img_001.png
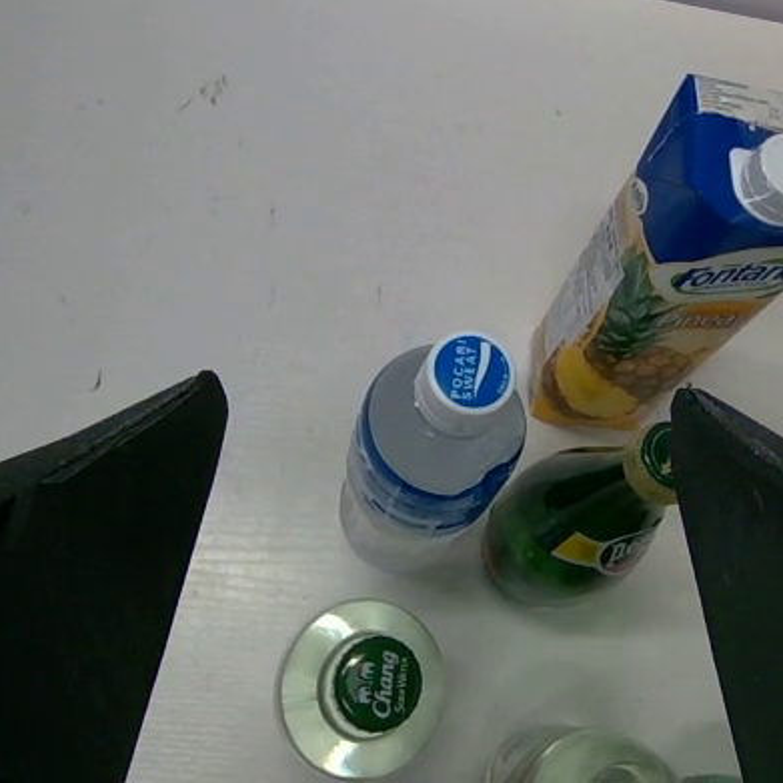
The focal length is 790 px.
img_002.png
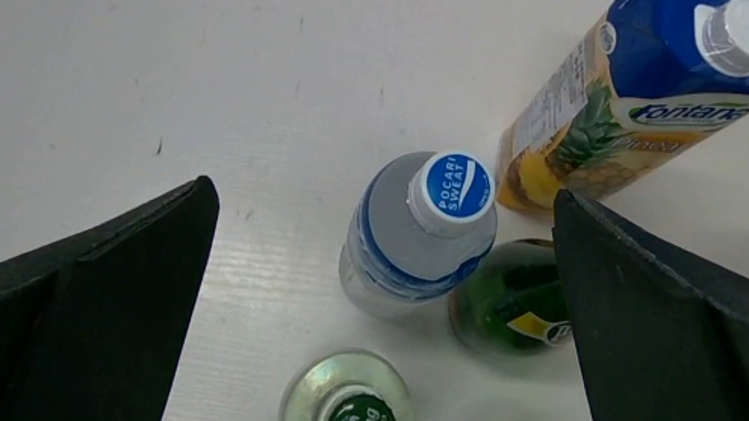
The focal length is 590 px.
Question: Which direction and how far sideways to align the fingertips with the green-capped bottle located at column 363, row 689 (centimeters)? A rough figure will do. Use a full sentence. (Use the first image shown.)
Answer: The lateral offset of the green-capped bottle located at column 363, row 689 from the gripper fingertips is 3 centimetres to the left.

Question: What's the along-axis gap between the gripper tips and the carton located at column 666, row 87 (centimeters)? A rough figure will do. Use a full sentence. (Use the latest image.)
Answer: The forward offset of the carton located at column 666, row 87 from the gripper's fingertips along the tool axis is 10 centimetres.

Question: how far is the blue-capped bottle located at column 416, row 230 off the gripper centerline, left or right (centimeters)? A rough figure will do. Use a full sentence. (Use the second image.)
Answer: Relative to the jaws, the side-to-side position of the blue-capped bottle located at column 416, row 230 is 1 centimetre to the right.

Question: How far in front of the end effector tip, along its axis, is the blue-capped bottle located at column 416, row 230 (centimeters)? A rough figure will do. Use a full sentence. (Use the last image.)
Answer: The axial distance from the jaws to the blue-capped bottle located at column 416, row 230 is 4 centimetres.

